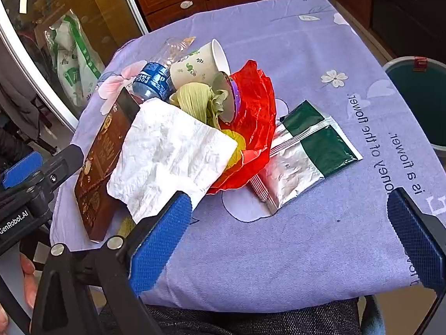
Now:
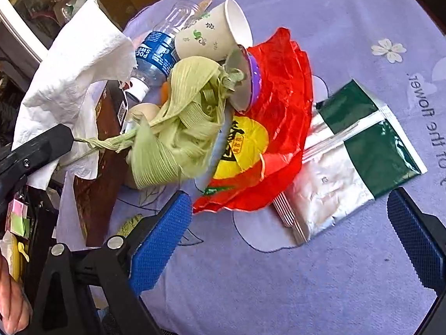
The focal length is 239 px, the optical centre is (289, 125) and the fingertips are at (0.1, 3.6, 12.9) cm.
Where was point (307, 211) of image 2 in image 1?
[277, 187]
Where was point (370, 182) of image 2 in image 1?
[320, 166]
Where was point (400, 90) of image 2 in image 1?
[342, 105]
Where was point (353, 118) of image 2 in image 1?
[306, 125]
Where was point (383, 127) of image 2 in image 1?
[328, 130]
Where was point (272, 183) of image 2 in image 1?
[249, 169]
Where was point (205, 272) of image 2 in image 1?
[200, 244]
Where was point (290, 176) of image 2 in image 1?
[262, 164]
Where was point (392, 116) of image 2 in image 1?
[335, 123]
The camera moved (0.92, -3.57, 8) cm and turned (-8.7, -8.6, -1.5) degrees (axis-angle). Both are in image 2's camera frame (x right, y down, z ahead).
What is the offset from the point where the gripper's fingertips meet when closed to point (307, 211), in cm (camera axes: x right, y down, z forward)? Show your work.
Match in image 1: (277, 187)
Lens distortion: small
Corrected for the turn = (277, 187) rotated by (8.7, 8.6, 1.5) degrees = (312, 150)
Disparity in y = 150 − 211 = -61 px
Pixels from centre = 150 − 125 = 25 px
Depth = (focal length × move down − pixels from centre × move ahead) ÷ disparity = (239 × (-3.57) − 25 × 8) ÷ (-61) = (-853.23 − 200) ÷ (-61) = -1053.23 ÷ (-61) = 17.3 cm
Right of the camera ≈ 1.4 cm
Down from the camera ≈ 6.5 cm
Offset = (right, down, depth) − fingertips = (1.4, 6.5, 17.3) − (0.1, 3.6, 12.9) = (1.3, 2.9, 4.4) cm
Between the fingers? no
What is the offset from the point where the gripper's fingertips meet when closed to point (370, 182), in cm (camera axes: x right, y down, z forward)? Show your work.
Match in image 1: (320, 166)
Lens distortion: small
Corrected for the turn = (320, 166) rotated by (8.7, 8.6, 1.5) degrees = (356, 131)
Disparity in y = 131 − 182 = -51 px
Pixels from centre = 131 − 125 = 6 px
Depth = (focal length × move down − pixels from centre × move ahead) ÷ disparity = (239 × (-3.57) − 6 × 8) ÷ (-51) = (-853.23 − 48) ÷ (-51) = -901.23 ÷ (-51) = 17.7 cm
Right of the camera ≈ 6.4 cm
Down from the camera ≈ 4.5 cm
Offset = (right, down, depth) − fingertips = (6.4, 4.5, 17.7) − (0.1, 3.6, 12.9) = (6.3, 0.9, 4.8) cm
Between the fingers? no
